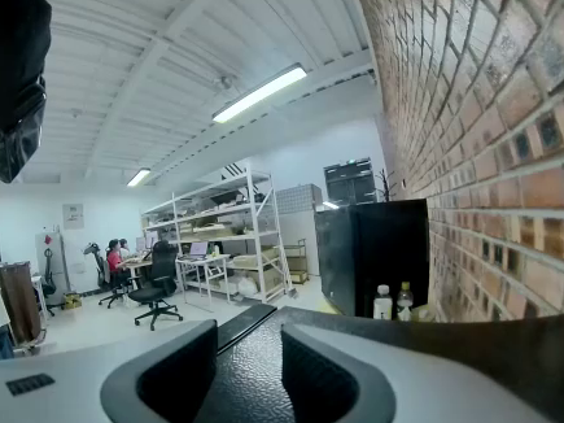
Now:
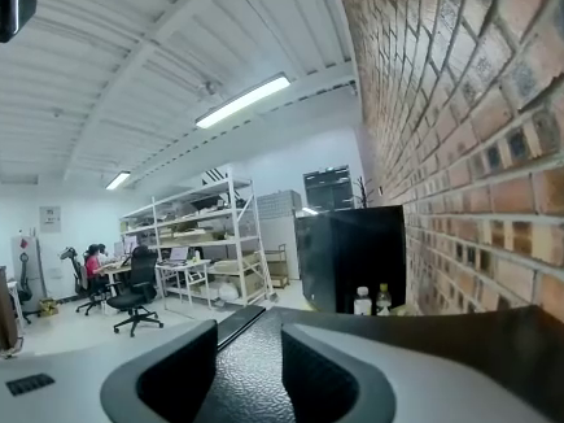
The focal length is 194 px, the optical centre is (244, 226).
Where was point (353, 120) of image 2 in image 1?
[373, 110]
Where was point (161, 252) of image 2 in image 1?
[181, 247]
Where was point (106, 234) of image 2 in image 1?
[128, 229]
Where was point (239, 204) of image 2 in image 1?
[258, 198]
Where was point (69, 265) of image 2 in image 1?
[92, 260]
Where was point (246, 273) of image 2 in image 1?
[266, 268]
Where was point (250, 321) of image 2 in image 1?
[259, 320]
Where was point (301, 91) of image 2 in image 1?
[318, 82]
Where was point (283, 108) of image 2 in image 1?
[300, 100]
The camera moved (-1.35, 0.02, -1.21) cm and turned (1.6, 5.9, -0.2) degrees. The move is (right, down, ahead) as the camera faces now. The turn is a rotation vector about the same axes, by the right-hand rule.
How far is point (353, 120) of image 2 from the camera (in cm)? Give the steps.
Match in image 1: (373, 110)
Lens distortion: too large to triangulate
Depth ≈ 226.2 cm
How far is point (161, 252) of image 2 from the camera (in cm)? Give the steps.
Match in image 1: (181, 247)
Lens distortion: small
Without the rotation = (181, 247) rotated by (-1.6, -5.9, 0.2) degrees = (158, 253)
Disparity in x = 158 - 161 = -3 px, too small to triangulate
Depth ≈ 367.8 cm
